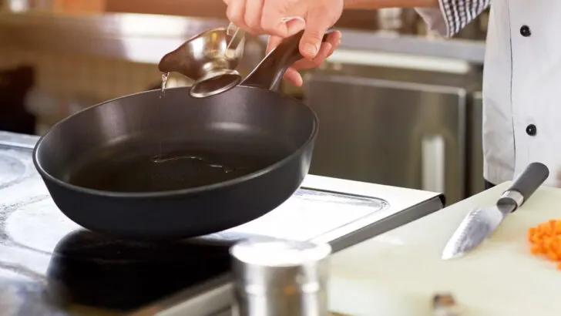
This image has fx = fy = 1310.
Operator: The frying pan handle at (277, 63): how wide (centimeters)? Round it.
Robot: 3
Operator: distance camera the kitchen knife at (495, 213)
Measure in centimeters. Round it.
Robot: 141
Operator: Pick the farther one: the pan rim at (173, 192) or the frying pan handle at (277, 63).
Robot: frying pan handle
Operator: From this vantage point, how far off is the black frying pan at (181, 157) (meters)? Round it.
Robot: 1.42
